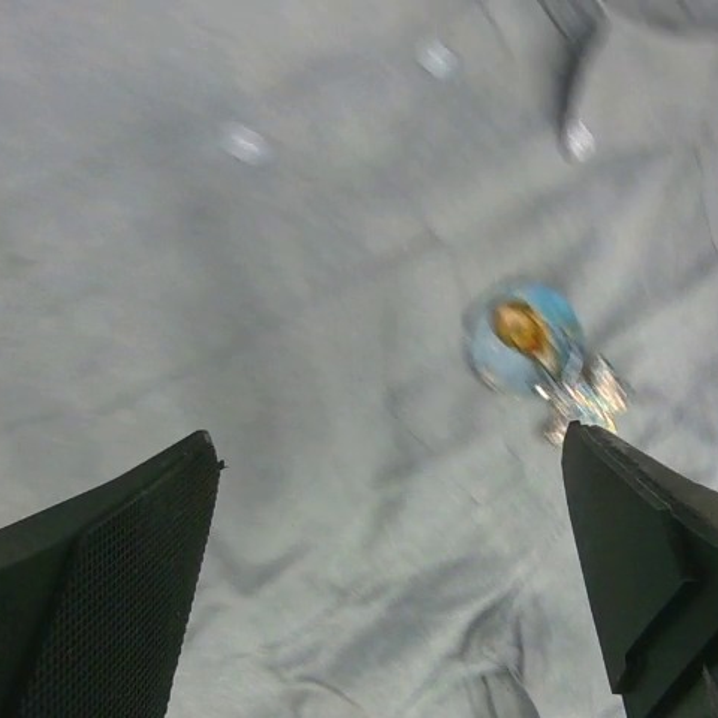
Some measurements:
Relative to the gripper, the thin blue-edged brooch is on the right.
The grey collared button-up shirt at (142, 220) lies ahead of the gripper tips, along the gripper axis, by 8.9 cm.
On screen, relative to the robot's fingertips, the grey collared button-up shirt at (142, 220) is higher.
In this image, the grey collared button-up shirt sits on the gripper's left.
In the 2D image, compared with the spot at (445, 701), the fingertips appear higher.
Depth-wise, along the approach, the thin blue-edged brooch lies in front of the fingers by 9.0 cm.
